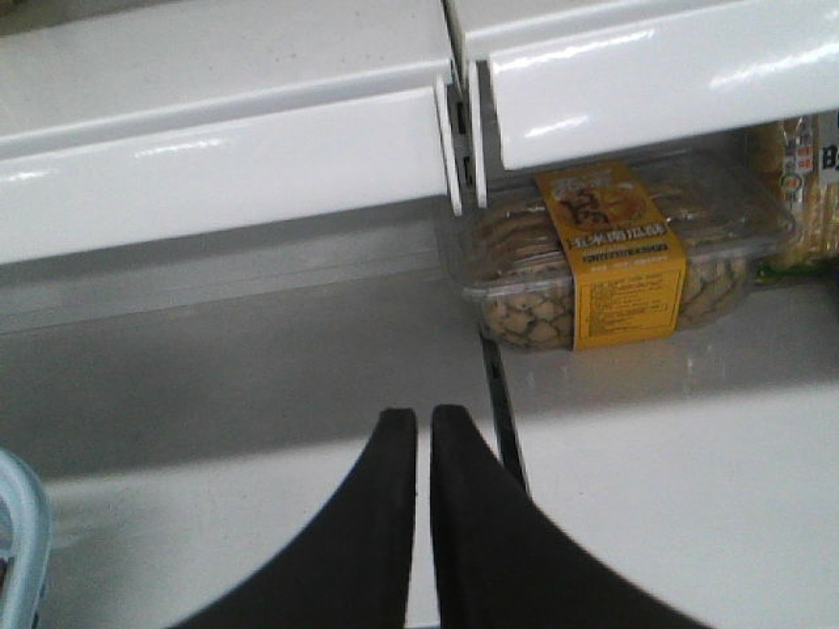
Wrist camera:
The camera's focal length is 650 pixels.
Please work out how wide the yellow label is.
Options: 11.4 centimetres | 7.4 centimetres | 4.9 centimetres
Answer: 7.4 centimetres
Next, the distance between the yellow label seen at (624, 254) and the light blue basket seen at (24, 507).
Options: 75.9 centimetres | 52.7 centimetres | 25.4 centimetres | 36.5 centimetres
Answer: 36.5 centimetres
